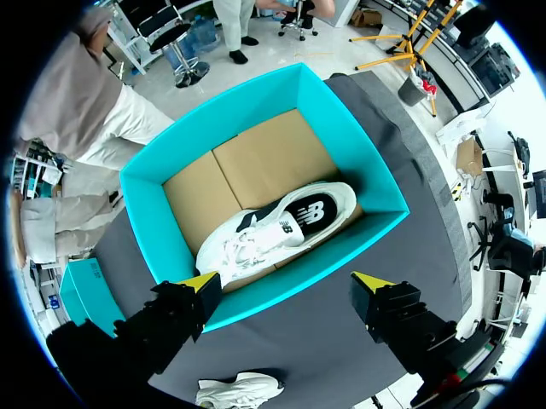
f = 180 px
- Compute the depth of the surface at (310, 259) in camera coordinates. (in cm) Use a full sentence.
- The surface at (310, 259) appears at a camera distance of 28.5 centimetres.
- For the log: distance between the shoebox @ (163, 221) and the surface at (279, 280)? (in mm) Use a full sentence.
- A string stretched from the shoebox @ (163, 221) to the surface at (279, 280) would measure 243 millimetres.
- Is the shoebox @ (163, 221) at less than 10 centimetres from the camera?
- nope
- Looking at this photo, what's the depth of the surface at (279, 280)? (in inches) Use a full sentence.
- The surface at (279, 280) has a depth from the camera of 10.4 inches.
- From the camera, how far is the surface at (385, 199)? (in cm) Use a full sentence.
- The estimated depth of the surface at (385, 199) from the camera is 26.0 centimetres.
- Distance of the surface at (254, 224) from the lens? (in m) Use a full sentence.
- The surface at (254, 224) lies at roughly 0.259 metres from the camera.
